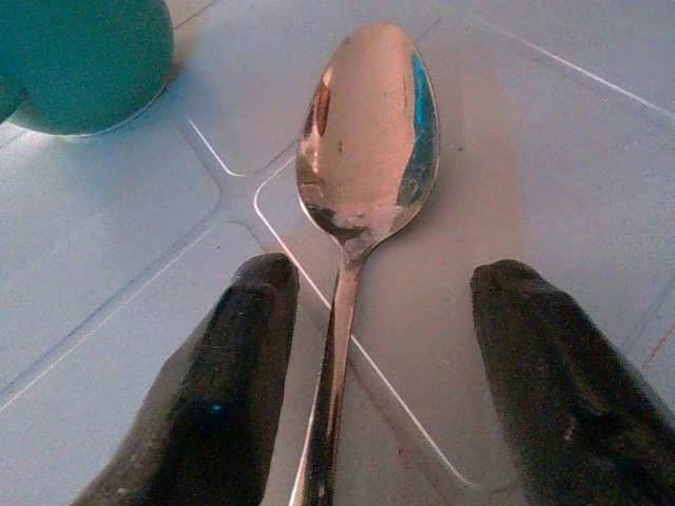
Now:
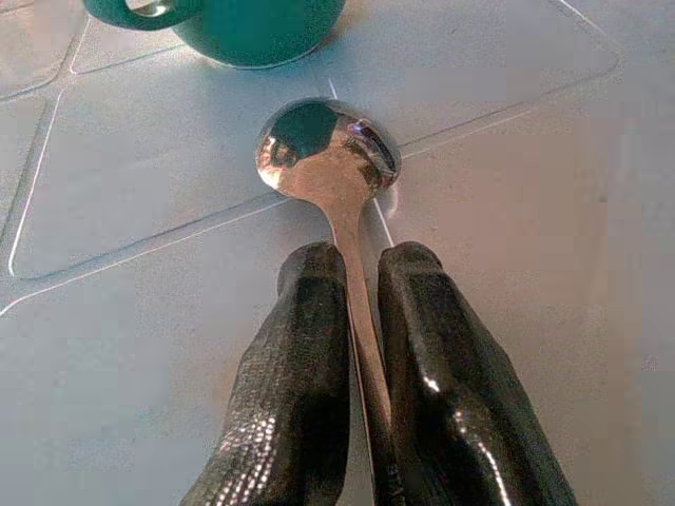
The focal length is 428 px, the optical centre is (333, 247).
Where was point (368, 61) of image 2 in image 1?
[219, 87]
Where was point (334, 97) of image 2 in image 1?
[199, 134]
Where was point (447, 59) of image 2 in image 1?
[291, 62]
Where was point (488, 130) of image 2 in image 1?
hidden
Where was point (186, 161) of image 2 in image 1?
[75, 248]
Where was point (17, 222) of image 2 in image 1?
out of view
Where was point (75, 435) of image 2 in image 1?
out of view
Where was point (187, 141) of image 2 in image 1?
[69, 227]
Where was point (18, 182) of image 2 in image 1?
out of view
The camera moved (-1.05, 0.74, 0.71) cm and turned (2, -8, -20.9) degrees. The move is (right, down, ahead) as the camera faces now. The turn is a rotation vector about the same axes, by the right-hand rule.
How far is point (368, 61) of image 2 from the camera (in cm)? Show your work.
In image 1: (219, 87)
Lens distortion: small
Corrected for the turn = (219, 87) rotated by (-2, 8, 20.9) degrees = (340, 88)
Disparity in x = 340 - 368 = -28 px
Pixels from centre = 340 - 333 = 7 px
Depth = (focal length * move right - pixels from centre * move ahead) / disparity = (428 * (-1.05) - 7 * 0.71) / (-28) = (-449.4 - 4.97) / (-28) = -454.37 / (-28) = 16.2 cm
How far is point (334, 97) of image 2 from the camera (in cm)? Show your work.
In image 1: (199, 134)
Lens distortion: small
Corrected for the turn = (199, 134) rotated by (-2, 8, 20.9) degrees = (306, 124)
Disparity in x = 306 - 334 = -28 px
Pixels from centre = 306 - 333 = -27 px
Depth = (focal length * move right - pixels from centre * move ahead) / disparity = (428 * (-1.05) - (-27) * 0.71) / (-28) = (-449.4 - (-19.17)) / (-28) = -430.23 / (-28) = 15.4 cm
